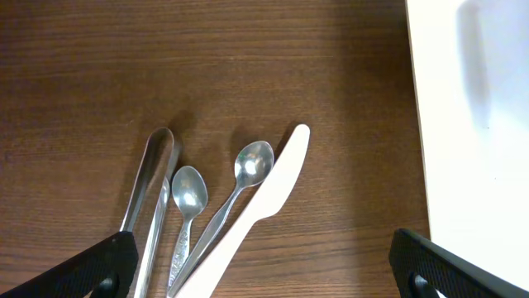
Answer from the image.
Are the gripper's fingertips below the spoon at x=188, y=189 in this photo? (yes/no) yes
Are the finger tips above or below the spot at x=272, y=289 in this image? above
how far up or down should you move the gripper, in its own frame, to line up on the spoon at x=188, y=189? 3.9 cm down
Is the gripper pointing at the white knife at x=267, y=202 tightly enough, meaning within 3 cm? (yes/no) no
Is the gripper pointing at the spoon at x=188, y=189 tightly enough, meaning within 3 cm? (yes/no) no
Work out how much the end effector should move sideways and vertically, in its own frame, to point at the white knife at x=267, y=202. 0.3 cm right, then 5.6 cm down
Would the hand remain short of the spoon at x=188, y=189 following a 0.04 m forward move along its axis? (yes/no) yes
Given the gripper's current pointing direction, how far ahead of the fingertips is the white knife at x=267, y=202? 9.8 cm
